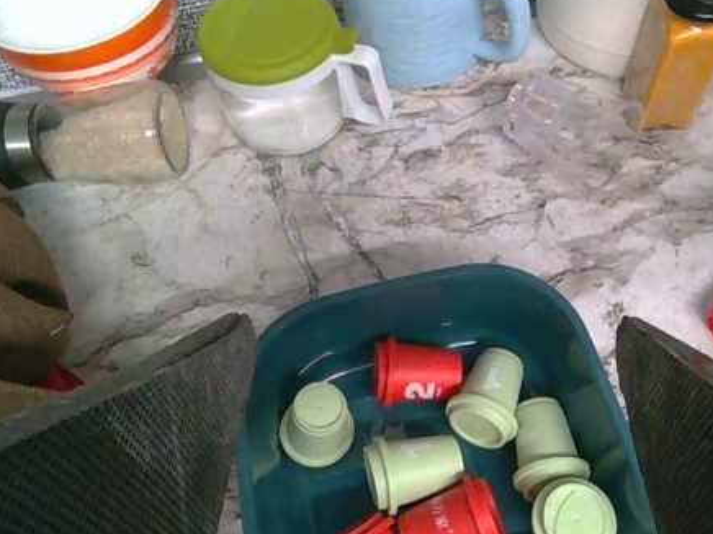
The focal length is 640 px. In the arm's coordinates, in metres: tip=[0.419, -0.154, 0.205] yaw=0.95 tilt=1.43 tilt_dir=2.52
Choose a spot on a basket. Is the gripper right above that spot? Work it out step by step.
Basket: at (558, 333)
Spot straight below the gripper: (420, 486)
Gap right in the picture ≈ 0.065 m
Gap up in the picture ≈ 0.065 m
Picture right, in the arm's axes = (cos(yaw), sin(yaw)) = (cos(0.95), sin(0.95)) = (0.582, 0.813)
Picture up, in the arm's axes = (-sin(yaw), cos(yaw)) = (-0.813, 0.582)
Move = gap right × picture right + gap up × picture up = 0.065 × (0.582, 0.813) + 0.065 × (-0.813, 0.582) = (-0.015, 0.091) m
Goal = tip + move = (0.419, -0.154) + (-0.015, 0.091) = (0.404, -0.063) m
Distance to move = √((-0.015)² + 0.091²) = 0.092 m
Lined up (within 0.02 m)? 0.092 ≥ 0.02, so no
